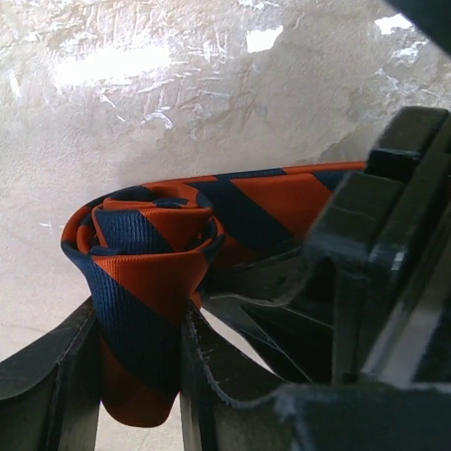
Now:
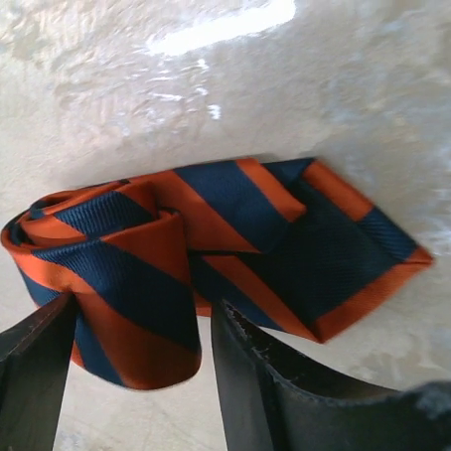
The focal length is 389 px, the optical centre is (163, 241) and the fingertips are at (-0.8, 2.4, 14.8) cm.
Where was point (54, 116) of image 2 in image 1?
[87, 108]
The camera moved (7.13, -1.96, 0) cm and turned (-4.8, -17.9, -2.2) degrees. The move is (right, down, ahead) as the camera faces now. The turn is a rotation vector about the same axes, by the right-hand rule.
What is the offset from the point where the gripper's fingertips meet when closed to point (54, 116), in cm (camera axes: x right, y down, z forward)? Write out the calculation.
In image 1: (87, 108)
Lens distortion: small
Corrected for the turn = (87, 108) rotated by (4.8, 17.9, 2.2) degrees = (215, 71)
Parallax in x = 215 - 54 = 161 px
Pixels from centre = 215 - 163 = 52 px
Depth = (focal length * move right - pixels from centre * move ahead) / parallax = (389 * 7.13 - 52 * 0) / 161 = (2773.57 - 0) / 161 = 2773.57 / 161 = 17.2 cm
Right of the camera = (x - centre x) * depth / focal length = (54 - 163) * 17.2 / 389 = -4.8 cm
Down from the camera = (y - centre y) * depth / focal length = (116 - 241) * 17.2 / 389 = -5.5 cm
Offset = (right, down, depth) - fingertips = (-4.8, -5.5, 17.2) - (-0.8, 2.4, 14.8) = (-4.0, -7.9, 2.4) cm
Between the fingers? no
